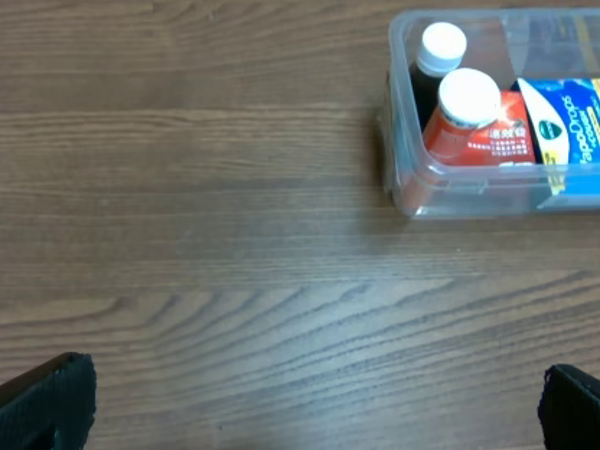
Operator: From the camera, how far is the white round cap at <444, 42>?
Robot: around 0.301 m
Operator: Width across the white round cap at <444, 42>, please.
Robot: around 0.027 m
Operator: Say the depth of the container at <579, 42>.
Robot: around 0.370 m
